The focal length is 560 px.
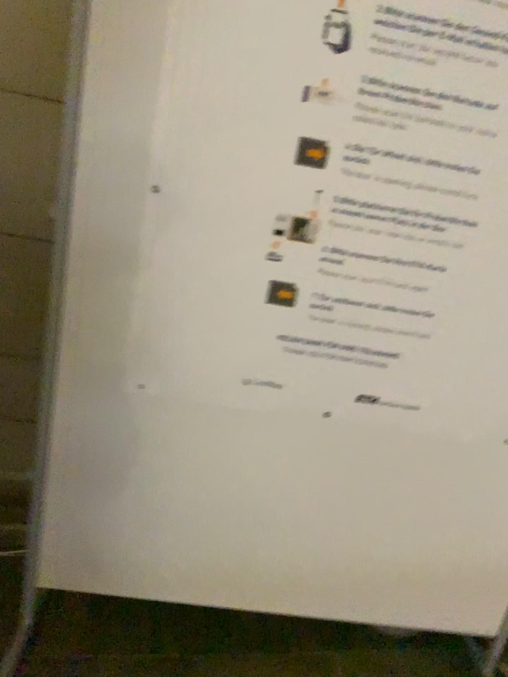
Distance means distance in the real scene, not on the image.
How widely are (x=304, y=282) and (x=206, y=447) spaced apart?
1.43 ft

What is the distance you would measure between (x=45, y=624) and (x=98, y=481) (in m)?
0.47

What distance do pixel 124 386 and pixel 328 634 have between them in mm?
958

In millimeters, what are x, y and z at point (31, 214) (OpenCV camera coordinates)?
(-656, -346, 1656)

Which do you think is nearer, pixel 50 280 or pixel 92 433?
pixel 50 280

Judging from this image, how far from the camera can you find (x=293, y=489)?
4.31 feet

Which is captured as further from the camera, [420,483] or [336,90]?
[420,483]

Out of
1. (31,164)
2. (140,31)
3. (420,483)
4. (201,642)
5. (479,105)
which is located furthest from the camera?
(31,164)

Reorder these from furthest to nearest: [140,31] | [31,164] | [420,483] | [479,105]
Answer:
[31,164]
[420,483]
[479,105]
[140,31]

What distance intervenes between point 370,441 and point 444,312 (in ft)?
1.11

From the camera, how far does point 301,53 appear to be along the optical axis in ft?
3.41

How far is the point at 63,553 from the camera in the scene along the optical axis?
4.39 ft

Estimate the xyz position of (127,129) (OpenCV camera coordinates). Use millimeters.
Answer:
(-241, -385, 1068)

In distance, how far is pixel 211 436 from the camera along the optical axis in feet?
4.15

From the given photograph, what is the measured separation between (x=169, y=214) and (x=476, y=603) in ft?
4.09

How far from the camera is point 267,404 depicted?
1.25 m

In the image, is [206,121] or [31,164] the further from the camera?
[31,164]

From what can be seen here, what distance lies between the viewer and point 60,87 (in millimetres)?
1554

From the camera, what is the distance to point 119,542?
1.33 meters

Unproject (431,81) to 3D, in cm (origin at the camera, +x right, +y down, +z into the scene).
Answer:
(34, -47, 106)

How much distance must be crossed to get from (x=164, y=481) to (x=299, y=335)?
46 cm

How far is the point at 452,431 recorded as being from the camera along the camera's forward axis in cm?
129

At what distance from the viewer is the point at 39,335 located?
5.67 ft
